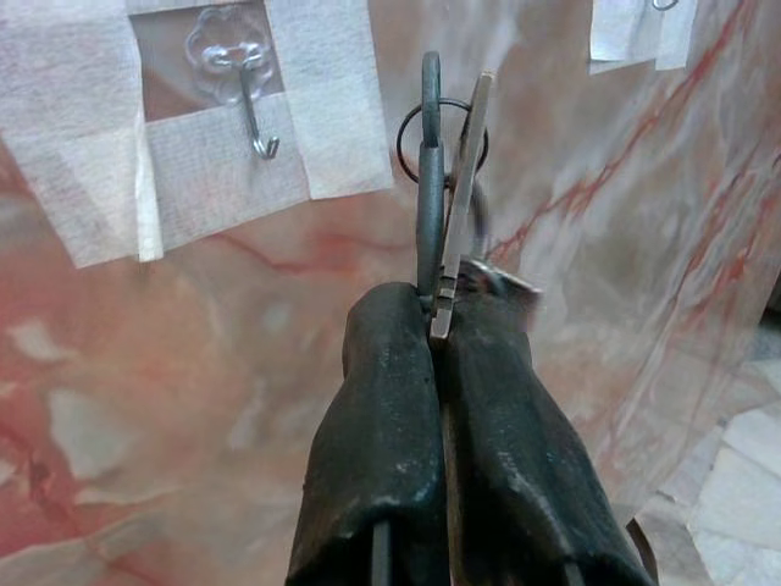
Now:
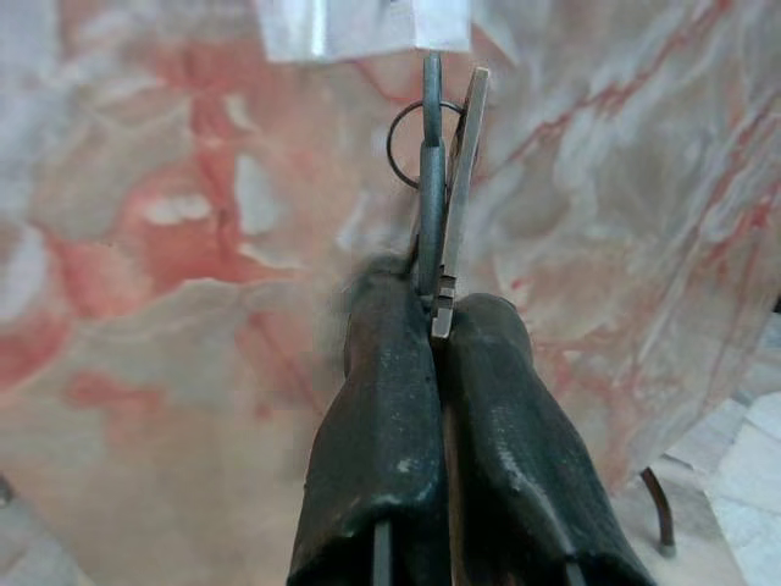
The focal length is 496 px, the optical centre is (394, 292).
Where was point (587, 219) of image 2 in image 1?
[556, 324]
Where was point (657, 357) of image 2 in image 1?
[636, 426]
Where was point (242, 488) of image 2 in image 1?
out of view
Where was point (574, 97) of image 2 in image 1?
[533, 206]
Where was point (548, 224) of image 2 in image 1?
hidden
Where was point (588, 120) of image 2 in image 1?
[552, 225]
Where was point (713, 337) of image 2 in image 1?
[692, 389]
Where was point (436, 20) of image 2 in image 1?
[339, 161]
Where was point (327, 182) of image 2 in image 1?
[202, 385]
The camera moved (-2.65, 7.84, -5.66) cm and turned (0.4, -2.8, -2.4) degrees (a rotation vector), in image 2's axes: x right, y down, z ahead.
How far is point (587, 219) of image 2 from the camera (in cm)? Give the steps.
Same point in image 1: (556, 324)
Lens distortion: small
Corrected for the turn = (556, 324) rotated by (-0.4, 2.8, 2.4) degrees = (582, 335)
Parallax in y = 335 − 219 = 116 px
Pixels from centre = 335 − 292 = 43 px
Depth = (focal length × move down − pixels from centre × move ahead) ÷ parallax = (496 × 7.84 − 43 × (-5.66)) ÷ 116 = (3888.64 − (-243.38)) ÷ 116 = 4132.02 ÷ 116 = 35.6 cm
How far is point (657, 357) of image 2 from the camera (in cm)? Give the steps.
Same point in image 1: (636, 426)
Lens distortion: small
Corrected for the turn = (636, 426) rotated by (-0.4, 2.8, 2.4) degrees = (661, 444)
Parallax in y = 444 − 357 = 87 px
Pixels from centre = 444 − 292 = 152 px
Depth = (focal length × move down − pixels from centre × move ahead) ÷ parallax = (496 × 7.84 − 152 × (-5.66)) ÷ 87 = (3888.64 − (-860.32)) ÷ 87 = 4748.96 ÷ 87 = 54.6 cm
